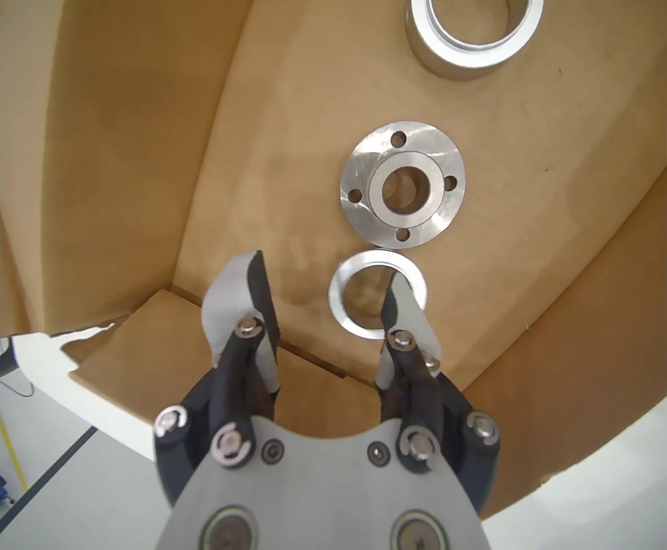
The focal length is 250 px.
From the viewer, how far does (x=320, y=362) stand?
165mm

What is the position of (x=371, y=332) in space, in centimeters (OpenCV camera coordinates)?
(2.6, 3.1, 14.1)

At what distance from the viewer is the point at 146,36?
75 mm

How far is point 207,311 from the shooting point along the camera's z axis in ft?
0.283

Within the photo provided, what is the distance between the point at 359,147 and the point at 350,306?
0.276ft

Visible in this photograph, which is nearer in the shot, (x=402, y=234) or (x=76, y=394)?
(x=402, y=234)

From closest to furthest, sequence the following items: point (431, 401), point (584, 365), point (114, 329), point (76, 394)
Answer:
point (431, 401), point (584, 365), point (114, 329), point (76, 394)

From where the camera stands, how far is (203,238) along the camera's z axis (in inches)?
5.77

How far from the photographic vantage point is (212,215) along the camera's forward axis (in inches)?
5.53

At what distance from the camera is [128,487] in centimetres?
38.7

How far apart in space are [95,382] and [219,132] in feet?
0.440

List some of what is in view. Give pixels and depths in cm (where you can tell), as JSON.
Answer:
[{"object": "thin ring", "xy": [359, 328]}, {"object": "flange", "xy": [361, 169], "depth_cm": 11.3}, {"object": "thick collar", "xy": [458, 70], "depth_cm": 9.3}]

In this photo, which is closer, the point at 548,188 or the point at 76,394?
the point at 548,188

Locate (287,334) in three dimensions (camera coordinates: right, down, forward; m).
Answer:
(-0.024, 0.036, 0.161)

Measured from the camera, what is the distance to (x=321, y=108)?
4.42 inches

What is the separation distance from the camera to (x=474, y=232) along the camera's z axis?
4.83 inches

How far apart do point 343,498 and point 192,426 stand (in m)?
0.043

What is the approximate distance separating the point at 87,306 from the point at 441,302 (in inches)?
7.11
